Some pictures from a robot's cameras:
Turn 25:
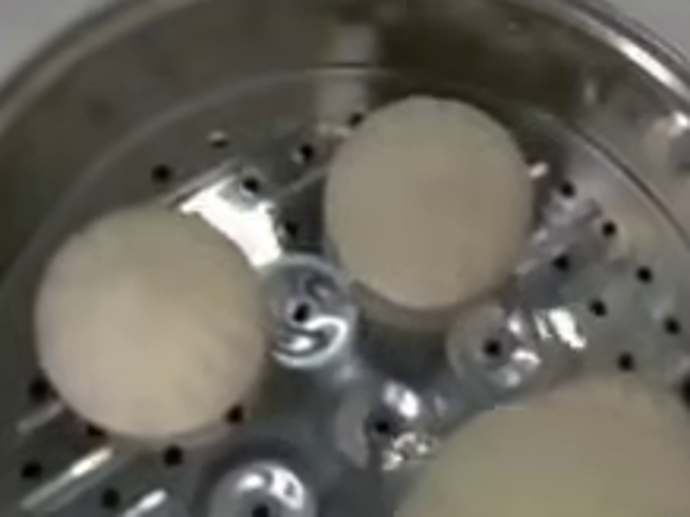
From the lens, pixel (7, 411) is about 0.364 m away.
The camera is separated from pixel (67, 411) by 0.366 m.
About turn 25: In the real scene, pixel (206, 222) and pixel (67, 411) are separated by 0.080 m, point to point.
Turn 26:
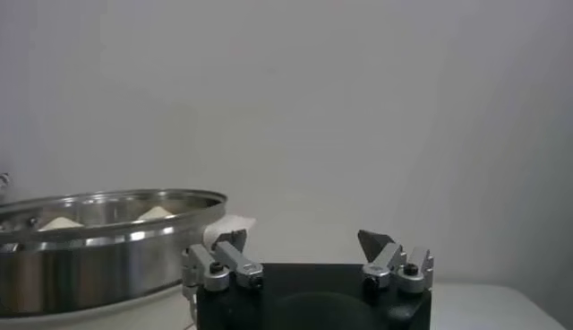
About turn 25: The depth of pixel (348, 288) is 0.385 m.
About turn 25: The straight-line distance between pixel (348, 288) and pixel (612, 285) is 0.100 m.
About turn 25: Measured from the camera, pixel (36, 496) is 0.356 m away.
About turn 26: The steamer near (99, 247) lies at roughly 0.255 m from the camera.
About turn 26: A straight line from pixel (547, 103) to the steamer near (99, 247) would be 0.771 m long.
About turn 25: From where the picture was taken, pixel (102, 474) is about 0.360 m away.
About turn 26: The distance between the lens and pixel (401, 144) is 0.629 m.
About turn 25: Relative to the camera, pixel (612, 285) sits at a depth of 0.388 m.
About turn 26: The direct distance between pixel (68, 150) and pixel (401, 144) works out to 0.826 m.
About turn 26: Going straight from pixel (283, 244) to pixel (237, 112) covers 0.320 m.
